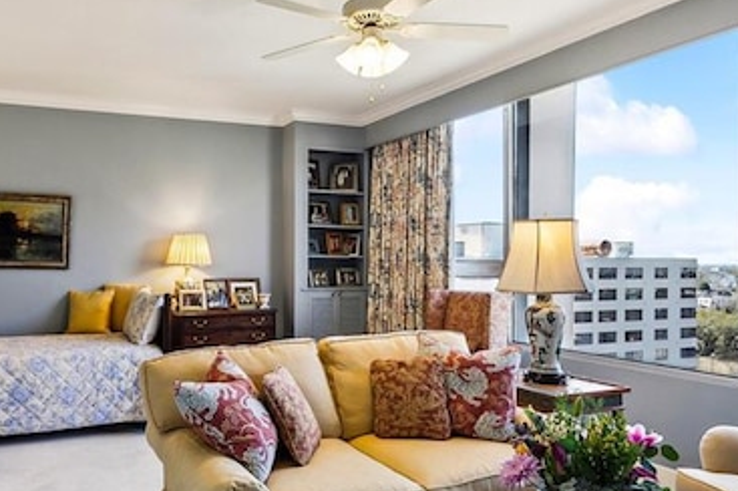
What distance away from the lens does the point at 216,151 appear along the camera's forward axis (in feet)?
19.7

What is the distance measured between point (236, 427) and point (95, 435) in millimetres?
2757

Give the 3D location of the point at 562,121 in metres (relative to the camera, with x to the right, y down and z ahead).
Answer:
(1.30, -0.85, 4.64)

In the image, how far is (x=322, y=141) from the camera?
6.17m

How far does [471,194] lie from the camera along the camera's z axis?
532 centimetres

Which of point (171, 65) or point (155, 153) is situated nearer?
point (171, 65)

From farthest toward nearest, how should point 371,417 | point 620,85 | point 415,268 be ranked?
point 415,268
point 620,85
point 371,417

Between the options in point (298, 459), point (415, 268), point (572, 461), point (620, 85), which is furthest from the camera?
point (415, 268)

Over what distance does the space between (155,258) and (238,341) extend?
1.16 metres

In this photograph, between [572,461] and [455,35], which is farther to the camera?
[455,35]

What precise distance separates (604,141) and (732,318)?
1372mm

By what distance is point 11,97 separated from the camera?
5.05m

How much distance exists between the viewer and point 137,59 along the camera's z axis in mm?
4270

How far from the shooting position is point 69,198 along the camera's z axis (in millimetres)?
5308

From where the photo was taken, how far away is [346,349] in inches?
115

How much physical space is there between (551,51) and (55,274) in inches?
168

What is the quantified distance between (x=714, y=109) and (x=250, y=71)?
9.62 ft

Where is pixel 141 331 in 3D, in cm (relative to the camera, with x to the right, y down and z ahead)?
(-174, 65, 465)

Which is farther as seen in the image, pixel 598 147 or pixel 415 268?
pixel 415 268

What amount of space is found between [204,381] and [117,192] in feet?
12.0

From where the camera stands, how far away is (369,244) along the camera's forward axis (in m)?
6.29

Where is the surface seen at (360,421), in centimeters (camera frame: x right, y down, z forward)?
(-5, 78, 281)

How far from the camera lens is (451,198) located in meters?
5.38
